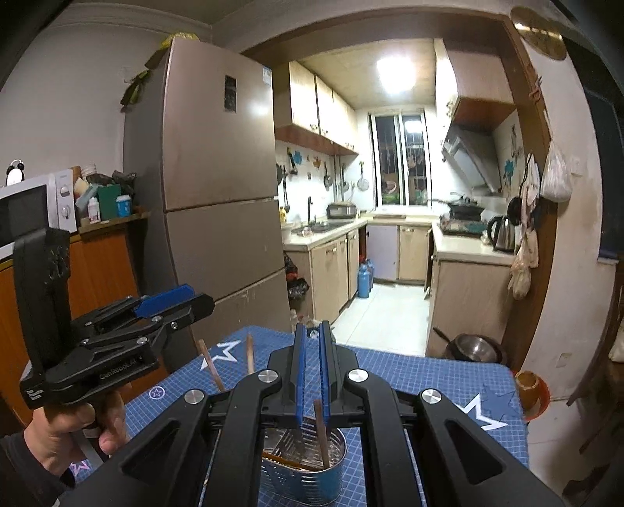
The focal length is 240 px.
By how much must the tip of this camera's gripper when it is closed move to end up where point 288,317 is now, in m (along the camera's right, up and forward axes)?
(-0.120, -0.235, 1.116)

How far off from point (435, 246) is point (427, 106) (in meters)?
2.288

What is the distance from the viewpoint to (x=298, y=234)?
1.950 metres

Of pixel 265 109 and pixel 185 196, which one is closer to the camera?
pixel 185 196

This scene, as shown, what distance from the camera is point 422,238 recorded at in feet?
8.127

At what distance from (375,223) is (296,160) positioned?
1157 mm

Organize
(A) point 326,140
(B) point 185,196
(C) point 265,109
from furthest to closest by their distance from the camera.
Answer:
1. (A) point 326,140
2. (C) point 265,109
3. (B) point 185,196

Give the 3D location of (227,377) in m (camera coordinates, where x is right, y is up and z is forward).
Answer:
(-0.196, -0.262, 0.495)

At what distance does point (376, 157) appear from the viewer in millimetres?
2985

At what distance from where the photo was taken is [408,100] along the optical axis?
231.1 centimetres

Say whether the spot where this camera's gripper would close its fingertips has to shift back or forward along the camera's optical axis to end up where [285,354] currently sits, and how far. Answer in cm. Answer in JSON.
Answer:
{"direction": "back", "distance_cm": 3.2}

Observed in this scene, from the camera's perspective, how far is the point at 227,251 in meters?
0.874

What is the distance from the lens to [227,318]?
88.7cm

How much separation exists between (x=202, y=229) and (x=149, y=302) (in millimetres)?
654

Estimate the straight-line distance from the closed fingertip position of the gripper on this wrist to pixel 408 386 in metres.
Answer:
0.417

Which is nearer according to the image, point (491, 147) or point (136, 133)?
point (136, 133)

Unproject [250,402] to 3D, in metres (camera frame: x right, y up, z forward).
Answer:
(-0.019, -0.043, 0.065)

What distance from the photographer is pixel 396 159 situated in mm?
2887

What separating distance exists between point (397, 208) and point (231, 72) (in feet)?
9.104

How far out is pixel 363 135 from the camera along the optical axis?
285.1 centimetres

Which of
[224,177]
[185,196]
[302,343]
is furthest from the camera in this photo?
[224,177]

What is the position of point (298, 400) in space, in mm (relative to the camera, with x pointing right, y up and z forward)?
(-4, -46, 72)

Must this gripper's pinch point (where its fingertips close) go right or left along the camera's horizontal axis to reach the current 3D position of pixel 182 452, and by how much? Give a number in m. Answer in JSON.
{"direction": "left", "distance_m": 0.034}

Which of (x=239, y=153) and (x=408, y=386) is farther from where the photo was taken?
(x=239, y=153)

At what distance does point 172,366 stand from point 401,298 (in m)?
2.238

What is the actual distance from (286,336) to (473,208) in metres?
1.672

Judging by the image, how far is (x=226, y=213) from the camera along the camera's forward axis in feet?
2.768
